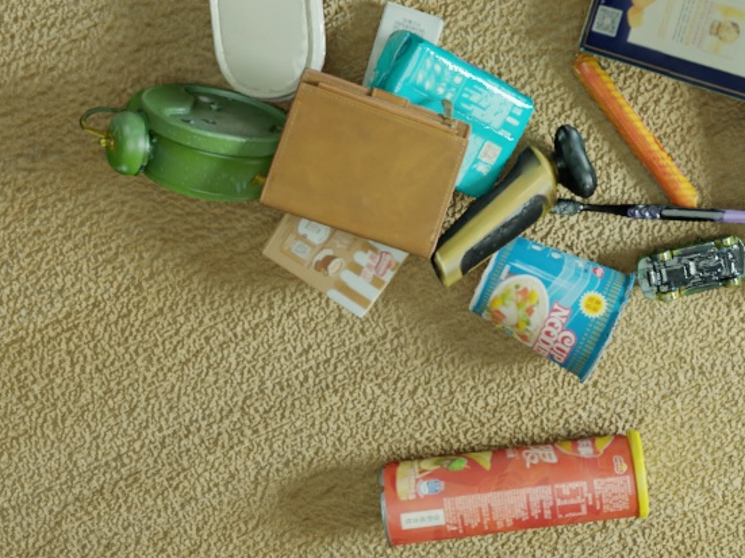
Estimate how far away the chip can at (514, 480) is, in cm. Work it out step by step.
Edge pixels: (381, 504), (645, 472)
Physical size parallel to the image plane ≈ 21.8 cm
Apparent size = √((645 - 381)² + (504 - 472)²) = 266 px
Focal length ≈ 1240 px
Distance = focal length · physical size / apparent size = 1240 · 21.8 / 266 = 101.6 cm
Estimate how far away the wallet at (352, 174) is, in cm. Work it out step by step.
Edge pixels: (279, 139), (452, 196)
Physical size parallel to the image plane ≈ 13.2 cm
Apparent size = √((452 - 279)² + (196 - 139)²) = 182 px
Distance = focal length · physical size / apparent size = 1240 · 13.2 / 182 = 89.9 cm
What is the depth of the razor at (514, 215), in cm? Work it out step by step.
Edge pixels: (430, 257), (588, 156)
Physical size parallel to the image plane ≈ 14.4 cm
Apparent size = √((588 - 430)² + (257 - 156)²) = 188 px
Distance = focal length · physical size / apparent size = 1240 · 14.4 / 188 = 95.0 cm
